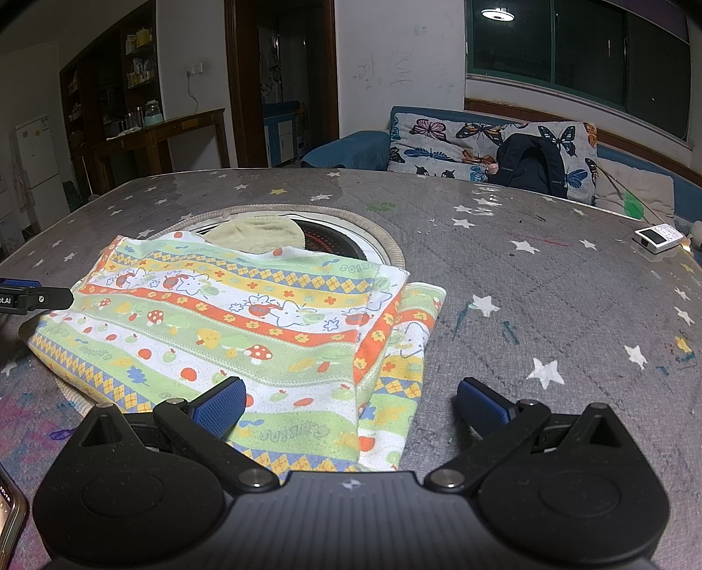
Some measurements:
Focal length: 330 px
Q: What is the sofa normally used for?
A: Sitting and relaxing.
Q: Work out how far the pale yellow-green cloth at (259,233) is from the camera's viewpoint. (in cm)
A: Roughly 31.4 centimeters.
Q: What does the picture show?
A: A black gripper is in front of a folded, colourful patterned cloth on a grey table with white stars, with a blue sofa in the background.
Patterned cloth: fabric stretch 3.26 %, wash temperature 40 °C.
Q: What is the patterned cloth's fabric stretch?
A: The patterned cloth's fabric stretch is 3.26 %.
Q: how far is pixel (127,520) from the striped cloth at (246,325) in real life
(in cm)
A: Roughly 15.0 centimeters.
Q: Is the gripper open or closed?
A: The gripper is open.
